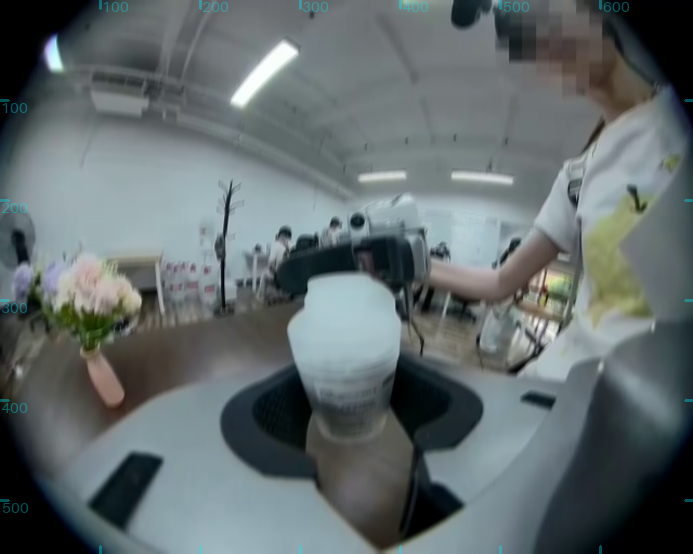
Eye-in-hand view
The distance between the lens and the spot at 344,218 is 5.1 metres.
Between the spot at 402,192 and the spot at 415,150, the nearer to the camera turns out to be the spot at 415,150.
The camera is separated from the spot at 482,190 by 3.1 metres.
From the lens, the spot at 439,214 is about 3.7 metres away.
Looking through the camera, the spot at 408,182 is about 4.0 metres away.
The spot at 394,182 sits 4.2 metres from the camera.
